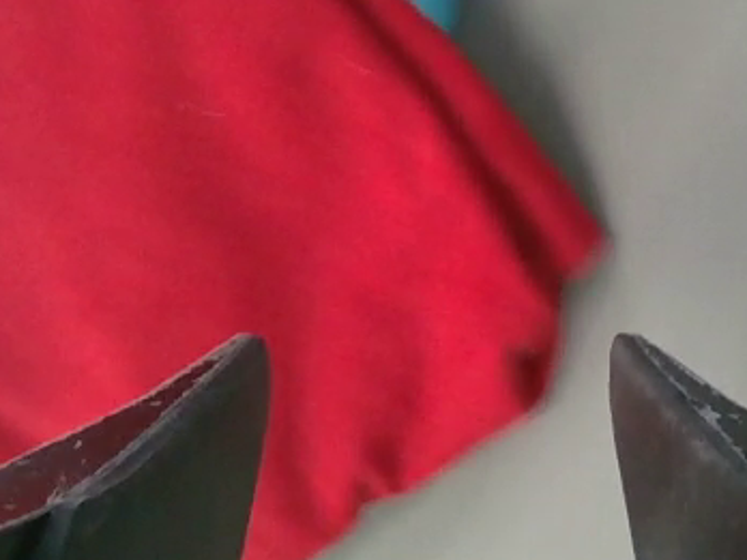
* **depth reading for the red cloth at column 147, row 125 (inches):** 8.6
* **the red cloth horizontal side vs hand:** left
